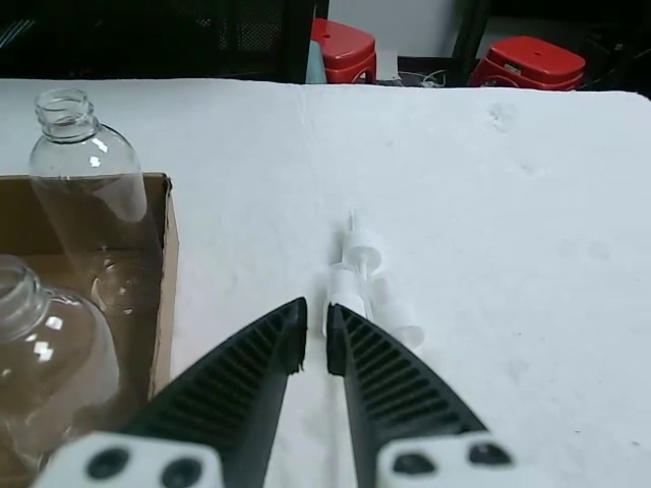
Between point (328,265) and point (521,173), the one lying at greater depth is point (521,173).
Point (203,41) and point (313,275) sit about 44.8 centimeters from each other.
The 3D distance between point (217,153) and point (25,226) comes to 14.7 centimeters.
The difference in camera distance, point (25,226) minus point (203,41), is -33.8 centimeters.
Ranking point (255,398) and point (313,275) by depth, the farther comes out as point (313,275).
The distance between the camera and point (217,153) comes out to 36.3 centimeters.
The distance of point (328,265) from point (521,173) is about 20.6 centimeters.
